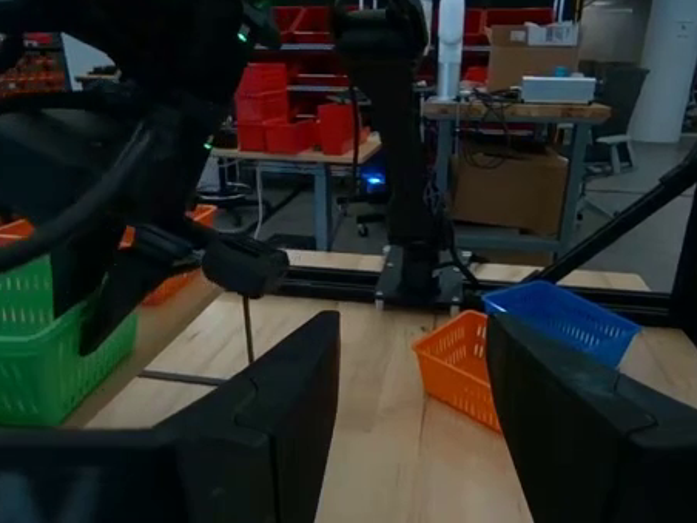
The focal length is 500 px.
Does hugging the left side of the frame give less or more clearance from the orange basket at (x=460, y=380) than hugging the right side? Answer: more
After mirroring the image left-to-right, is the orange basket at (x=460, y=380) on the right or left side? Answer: left
